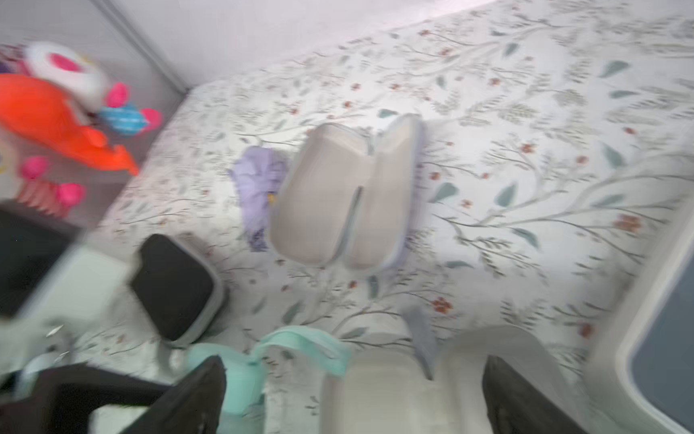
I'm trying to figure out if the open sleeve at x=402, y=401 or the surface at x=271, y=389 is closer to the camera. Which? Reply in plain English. That would be the open sleeve at x=402, y=401.
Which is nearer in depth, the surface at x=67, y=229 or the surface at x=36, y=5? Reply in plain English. The surface at x=67, y=229 is the nearer one.
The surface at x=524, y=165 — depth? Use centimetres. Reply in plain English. Estimated at 27.5 centimetres.
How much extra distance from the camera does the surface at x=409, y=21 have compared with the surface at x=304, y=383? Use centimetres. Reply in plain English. The surface at x=409, y=21 is 24.2 centimetres farther back.
